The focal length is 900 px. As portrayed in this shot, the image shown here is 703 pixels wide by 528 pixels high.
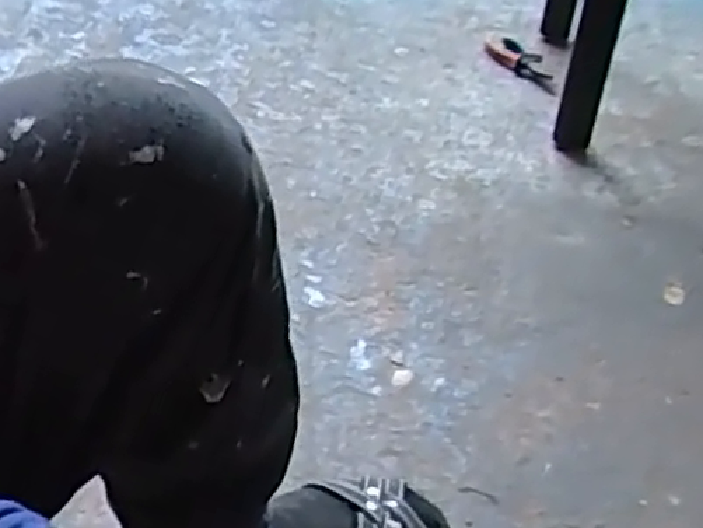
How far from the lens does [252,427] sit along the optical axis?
493 mm

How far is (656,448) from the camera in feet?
2.81

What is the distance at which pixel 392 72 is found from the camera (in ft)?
4.62

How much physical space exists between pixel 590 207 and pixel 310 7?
0.71 metres

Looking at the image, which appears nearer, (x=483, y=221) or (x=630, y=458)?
(x=630, y=458)

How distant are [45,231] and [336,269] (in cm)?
72.1

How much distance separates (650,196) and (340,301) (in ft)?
1.51

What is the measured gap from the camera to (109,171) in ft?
1.06

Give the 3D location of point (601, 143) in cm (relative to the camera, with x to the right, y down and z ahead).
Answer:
(35.6, -17.1, 129.1)

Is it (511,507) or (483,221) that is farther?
(483,221)

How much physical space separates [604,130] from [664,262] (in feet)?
0.95

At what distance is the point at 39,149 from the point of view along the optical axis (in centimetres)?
32.5

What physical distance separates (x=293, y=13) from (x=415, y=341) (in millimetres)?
845

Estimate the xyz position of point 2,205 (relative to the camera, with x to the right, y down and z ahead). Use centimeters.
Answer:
(-12.6, -2.1, 32.0)

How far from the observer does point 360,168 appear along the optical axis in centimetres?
119.6

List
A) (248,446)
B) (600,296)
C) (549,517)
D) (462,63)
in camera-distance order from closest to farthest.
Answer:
(248,446) < (549,517) < (600,296) < (462,63)

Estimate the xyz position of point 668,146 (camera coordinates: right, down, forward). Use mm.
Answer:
(449, -166, 1285)

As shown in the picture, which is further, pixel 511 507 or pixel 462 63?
pixel 462 63

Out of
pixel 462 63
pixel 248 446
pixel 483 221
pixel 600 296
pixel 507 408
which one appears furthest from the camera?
pixel 462 63

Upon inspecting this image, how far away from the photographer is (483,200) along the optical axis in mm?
1167

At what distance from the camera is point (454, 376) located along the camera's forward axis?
919 millimetres

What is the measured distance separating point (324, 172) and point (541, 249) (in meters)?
0.30

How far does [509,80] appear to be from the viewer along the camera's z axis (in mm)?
1419
